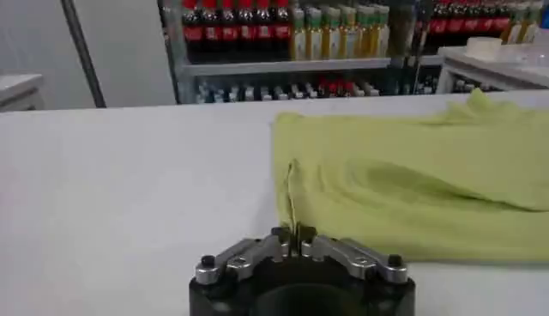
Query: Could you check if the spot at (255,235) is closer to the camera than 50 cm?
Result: Yes.
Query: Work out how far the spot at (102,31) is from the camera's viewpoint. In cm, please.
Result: 154.7 cm.
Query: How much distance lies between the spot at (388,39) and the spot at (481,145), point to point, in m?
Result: 0.997 m.
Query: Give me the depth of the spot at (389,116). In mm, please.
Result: 461 mm.
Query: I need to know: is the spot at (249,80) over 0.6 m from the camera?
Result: Yes.
